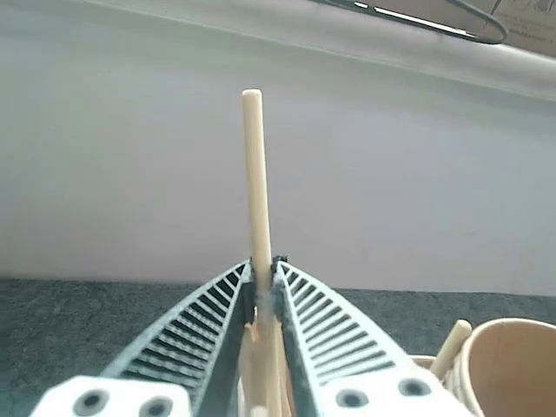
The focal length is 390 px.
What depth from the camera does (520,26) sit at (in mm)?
352

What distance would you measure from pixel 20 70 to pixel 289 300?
276 mm

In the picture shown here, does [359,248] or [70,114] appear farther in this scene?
[359,248]

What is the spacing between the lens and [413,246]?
425 mm

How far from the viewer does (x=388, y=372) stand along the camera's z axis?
77 millimetres

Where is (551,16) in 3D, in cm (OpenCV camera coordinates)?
(24.4, -17.2, 34.6)

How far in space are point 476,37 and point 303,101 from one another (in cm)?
13.0

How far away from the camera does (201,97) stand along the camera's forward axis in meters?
0.305

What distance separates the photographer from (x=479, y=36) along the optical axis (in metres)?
0.275

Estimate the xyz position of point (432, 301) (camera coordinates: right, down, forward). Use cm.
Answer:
(17.9, 10.7, 45.8)

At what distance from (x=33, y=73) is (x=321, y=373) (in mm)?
297

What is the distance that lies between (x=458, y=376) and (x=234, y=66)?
0.818 ft

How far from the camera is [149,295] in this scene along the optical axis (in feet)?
1.212

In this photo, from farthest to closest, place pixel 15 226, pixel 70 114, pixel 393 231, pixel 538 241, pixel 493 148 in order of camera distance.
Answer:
pixel 538 241 > pixel 393 231 > pixel 493 148 > pixel 15 226 > pixel 70 114

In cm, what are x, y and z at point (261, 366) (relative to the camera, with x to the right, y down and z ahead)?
(-0.5, 4.8, 12.0)

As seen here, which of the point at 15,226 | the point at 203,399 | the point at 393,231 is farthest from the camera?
the point at 393,231

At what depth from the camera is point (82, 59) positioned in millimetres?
278

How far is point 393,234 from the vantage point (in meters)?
0.411

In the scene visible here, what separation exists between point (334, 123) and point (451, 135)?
0.111 metres

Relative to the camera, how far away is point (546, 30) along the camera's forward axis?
353mm

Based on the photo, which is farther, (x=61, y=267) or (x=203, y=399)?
(x=61, y=267)

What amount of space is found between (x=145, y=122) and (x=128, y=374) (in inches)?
10.21

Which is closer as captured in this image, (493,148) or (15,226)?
(15,226)
